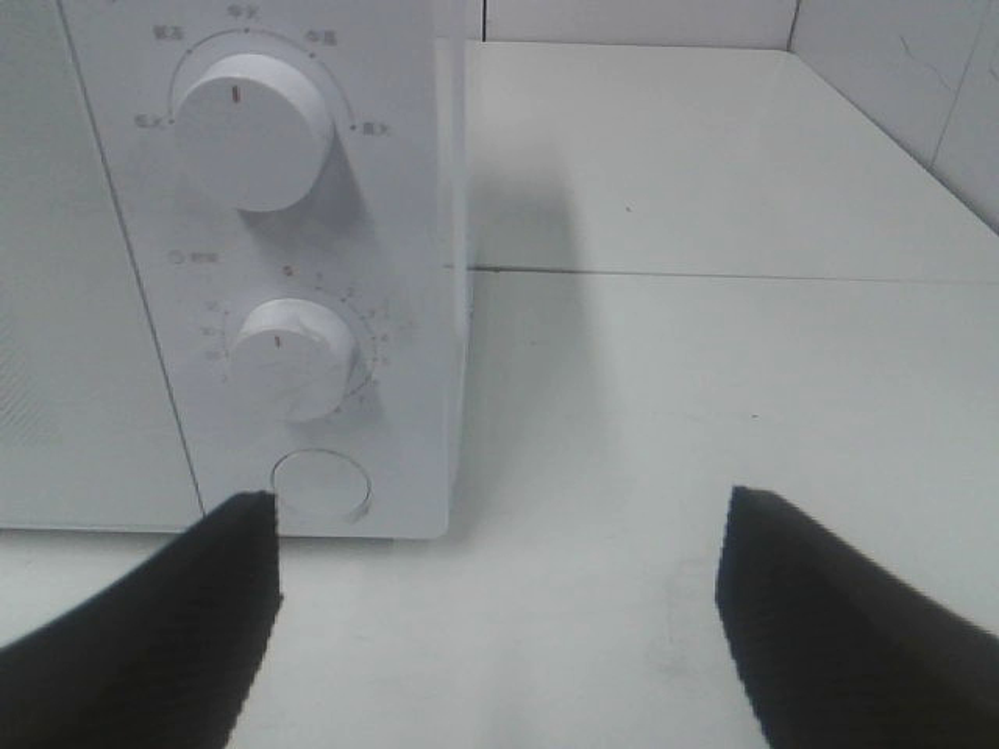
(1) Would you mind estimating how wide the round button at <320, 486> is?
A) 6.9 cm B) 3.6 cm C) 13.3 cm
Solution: B
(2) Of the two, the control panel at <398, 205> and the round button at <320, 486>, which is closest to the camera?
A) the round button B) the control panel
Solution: B
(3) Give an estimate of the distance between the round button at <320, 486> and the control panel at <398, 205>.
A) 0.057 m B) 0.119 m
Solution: B
